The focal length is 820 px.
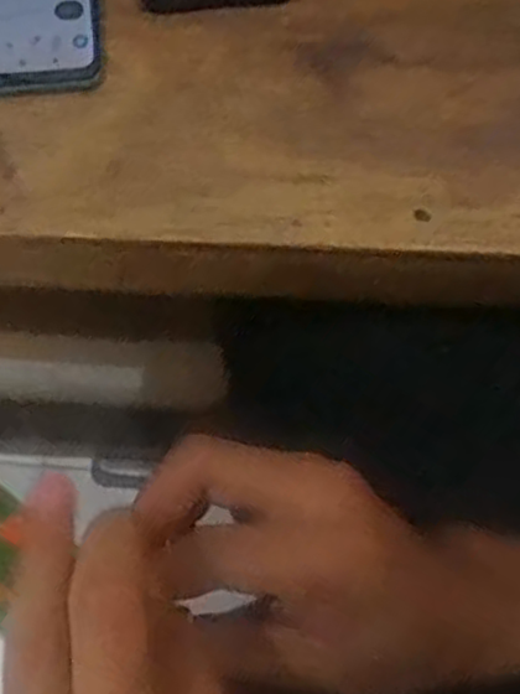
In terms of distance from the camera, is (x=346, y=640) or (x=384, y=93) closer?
(x=346, y=640)

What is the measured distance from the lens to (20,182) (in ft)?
1.213

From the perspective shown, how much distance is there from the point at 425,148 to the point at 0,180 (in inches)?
7.85

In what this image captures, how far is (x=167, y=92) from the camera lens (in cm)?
38.4

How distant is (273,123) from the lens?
0.384 metres

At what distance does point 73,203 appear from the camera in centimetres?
37.0

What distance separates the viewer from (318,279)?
1.341ft

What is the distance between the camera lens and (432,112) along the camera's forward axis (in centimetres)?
39.8

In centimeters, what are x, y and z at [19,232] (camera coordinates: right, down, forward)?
(-11.1, -5.2, 36.8)

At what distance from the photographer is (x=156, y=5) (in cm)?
39.4

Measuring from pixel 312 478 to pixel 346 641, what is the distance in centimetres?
5.3

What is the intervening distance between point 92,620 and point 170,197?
226 mm

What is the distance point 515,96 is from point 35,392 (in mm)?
617

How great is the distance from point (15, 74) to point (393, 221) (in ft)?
0.623

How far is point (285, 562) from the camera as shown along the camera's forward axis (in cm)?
26.1

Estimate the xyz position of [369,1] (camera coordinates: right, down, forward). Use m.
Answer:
(0.053, -0.169, 0.406)

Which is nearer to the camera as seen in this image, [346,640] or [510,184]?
[346,640]

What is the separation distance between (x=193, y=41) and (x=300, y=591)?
26.0 cm

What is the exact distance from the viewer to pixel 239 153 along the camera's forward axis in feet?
1.248

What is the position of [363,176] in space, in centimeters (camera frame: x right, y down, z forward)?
(4.7, -8.0, 38.8)
